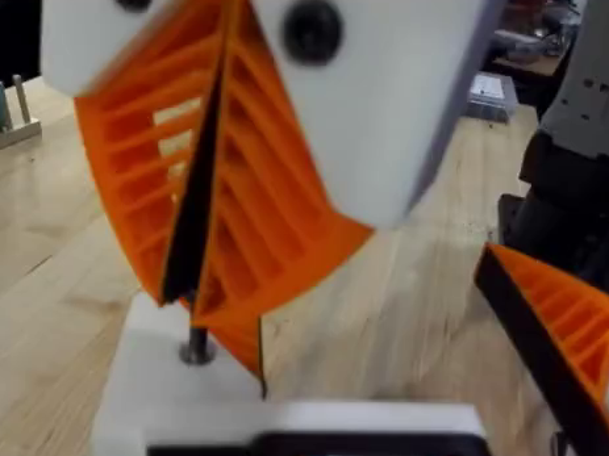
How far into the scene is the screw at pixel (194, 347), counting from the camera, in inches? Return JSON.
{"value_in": 4.7}
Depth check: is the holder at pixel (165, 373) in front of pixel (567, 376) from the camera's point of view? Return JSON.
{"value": true}
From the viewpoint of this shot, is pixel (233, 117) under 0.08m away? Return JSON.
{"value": false}
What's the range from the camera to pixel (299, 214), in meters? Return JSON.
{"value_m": 0.113}
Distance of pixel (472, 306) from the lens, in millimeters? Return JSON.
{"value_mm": 434}
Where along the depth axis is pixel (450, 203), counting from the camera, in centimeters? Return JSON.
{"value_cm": 58.1}
